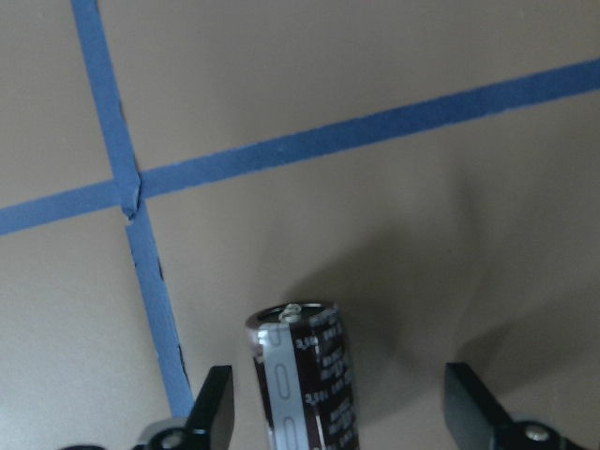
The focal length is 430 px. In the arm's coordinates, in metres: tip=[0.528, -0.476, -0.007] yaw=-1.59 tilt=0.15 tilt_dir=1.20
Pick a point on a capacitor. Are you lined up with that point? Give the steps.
Capacitor: pixel (302, 378)
Spot straight below the gripper: (336, 382)
Error right in the picture ~ -0.007 m
Error up in the picture ~ 0.016 m
Picture right, in the arm's axes = (cos(yaw), sin(yaw)) = (cos(-1.59), sin(-1.59)) = (-0.019, -1.000)
Picture up, in the arm's axes = (-sin(yaw), cos(yaw)) = (1.000, -0.019)
Move = error right * picture right + error up * picture up = -0.007 * (-0.019, -1.000) + 0.016 * (1.000, -0.019) = (0.016, 0.007) m
New position = tip + move = (0.528, -0.476) + (0.016, 0.007) = (0.544, -0.469) m
Distance to move = sqrt(0.016**2 + 0.007**2) = 0.017 m
Lined up (within 0.02 m)? 0.017 < 0.02, so yes
